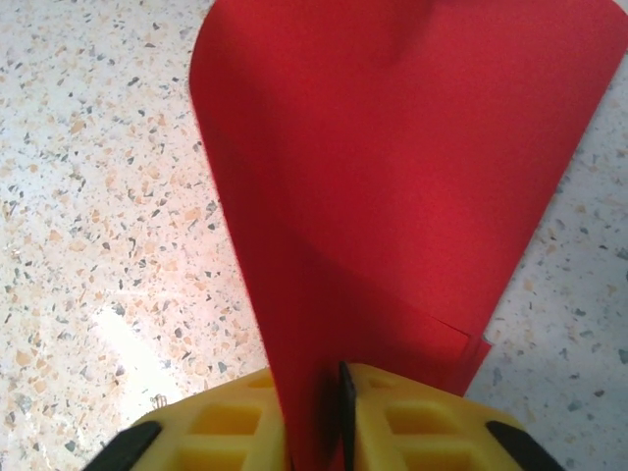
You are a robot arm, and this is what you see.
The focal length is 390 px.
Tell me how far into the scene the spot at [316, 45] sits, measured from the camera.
It's roughly 121 mm from the lens.
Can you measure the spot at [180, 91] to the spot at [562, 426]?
approx 149 mm
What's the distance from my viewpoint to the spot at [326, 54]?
120 mm.
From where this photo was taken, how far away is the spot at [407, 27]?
Estimated at 117 mm.
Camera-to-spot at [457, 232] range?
105 mm, roughly.
